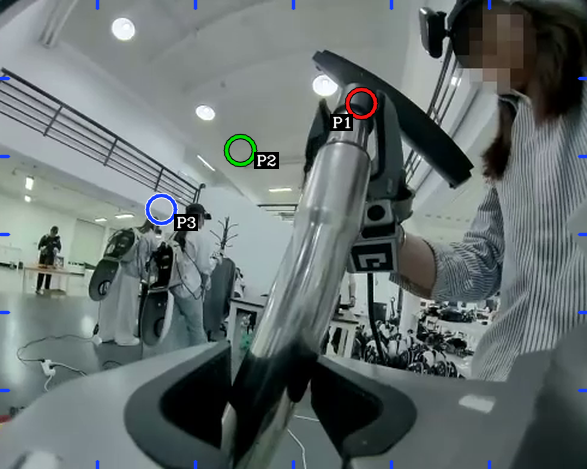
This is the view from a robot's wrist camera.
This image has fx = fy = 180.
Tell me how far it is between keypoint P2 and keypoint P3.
3.71 m
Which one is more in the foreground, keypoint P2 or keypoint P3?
keypoint P3
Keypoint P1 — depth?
0.14 m
